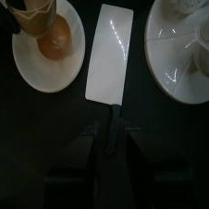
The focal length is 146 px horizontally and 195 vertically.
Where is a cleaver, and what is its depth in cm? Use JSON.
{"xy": [109, 54], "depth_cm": 20.9}
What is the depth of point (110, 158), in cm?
21.4
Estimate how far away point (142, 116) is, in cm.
21.4
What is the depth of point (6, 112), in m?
0.212
